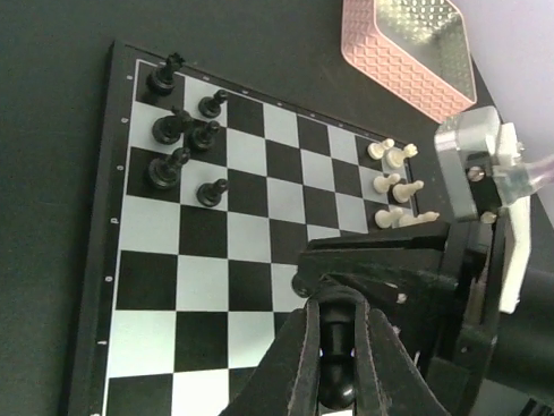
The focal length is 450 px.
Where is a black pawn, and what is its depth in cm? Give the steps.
Pixel: (210, 193)
Endpoints: (198, 198), (227, 190)
Size in pixels = sqrt((227 - 198)**2 + (198 - 190)**2) = 30 px
Real size ~ 1.9 cm
Depth = focal length * real size / size in pixels = 450 * 1.9 / 30 = 28.5 cm
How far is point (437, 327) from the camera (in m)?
0.197
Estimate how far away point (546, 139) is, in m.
0.699
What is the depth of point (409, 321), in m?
0.205
